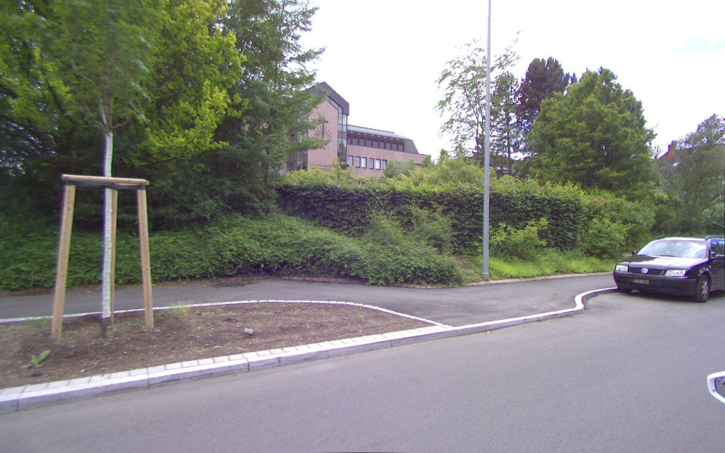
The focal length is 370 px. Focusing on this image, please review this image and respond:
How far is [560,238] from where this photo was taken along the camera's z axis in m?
13.1

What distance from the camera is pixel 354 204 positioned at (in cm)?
1174

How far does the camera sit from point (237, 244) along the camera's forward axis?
352 inches

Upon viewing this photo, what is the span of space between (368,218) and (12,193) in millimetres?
8682

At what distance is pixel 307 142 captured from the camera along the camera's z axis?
10.8 metres

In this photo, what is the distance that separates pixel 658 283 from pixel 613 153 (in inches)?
737

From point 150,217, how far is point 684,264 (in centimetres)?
1242

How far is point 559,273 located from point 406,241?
17.2 feet

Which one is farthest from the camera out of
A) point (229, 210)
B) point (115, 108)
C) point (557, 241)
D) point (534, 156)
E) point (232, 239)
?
point (534, 156)

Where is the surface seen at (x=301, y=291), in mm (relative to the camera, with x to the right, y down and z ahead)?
(-1234, 1159, 7197)

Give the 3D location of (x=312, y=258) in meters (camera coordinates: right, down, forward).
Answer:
(-1.34, 0.72, 9.50)

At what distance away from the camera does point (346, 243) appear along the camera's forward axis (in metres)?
9.57

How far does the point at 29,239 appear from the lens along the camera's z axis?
762 cm

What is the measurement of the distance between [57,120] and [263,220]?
190 inches

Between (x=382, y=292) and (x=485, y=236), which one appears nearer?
(x=382, y=292)

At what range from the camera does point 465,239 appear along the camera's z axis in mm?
11761

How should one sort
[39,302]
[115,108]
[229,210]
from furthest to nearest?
1. [229,210]
2. [39,302]
3. [115,108]

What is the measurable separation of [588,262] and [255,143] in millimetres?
11213

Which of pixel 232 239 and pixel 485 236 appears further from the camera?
pixel 485 236

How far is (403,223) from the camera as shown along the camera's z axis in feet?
38.4

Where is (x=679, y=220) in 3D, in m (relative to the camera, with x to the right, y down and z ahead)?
(23.49, -0.61, 27.80)

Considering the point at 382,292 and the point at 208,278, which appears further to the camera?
the point at 208,278

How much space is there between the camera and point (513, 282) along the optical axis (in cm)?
929
